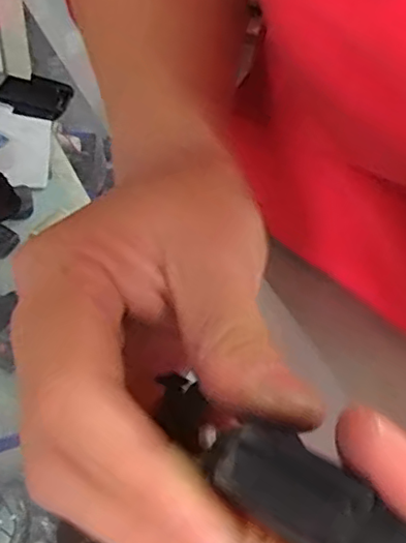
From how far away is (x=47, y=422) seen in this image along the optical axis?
11.5cm

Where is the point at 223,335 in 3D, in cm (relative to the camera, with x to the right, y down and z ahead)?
(0.4, 1.4, 13.4)

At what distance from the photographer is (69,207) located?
0.777 metres

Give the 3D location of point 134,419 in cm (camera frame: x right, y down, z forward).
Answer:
(-1.3, 2.7, 11.3)

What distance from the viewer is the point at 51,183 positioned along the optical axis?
0.786 meters

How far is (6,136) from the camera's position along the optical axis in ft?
2.511

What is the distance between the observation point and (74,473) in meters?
0.118

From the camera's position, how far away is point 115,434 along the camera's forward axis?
0.110m

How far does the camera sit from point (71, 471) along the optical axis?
0.390 feet

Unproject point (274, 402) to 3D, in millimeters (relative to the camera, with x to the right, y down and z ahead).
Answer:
(13, 25, 115)

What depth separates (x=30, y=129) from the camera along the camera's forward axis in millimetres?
780

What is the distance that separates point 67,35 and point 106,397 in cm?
85.7

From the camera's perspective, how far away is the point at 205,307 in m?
0.140
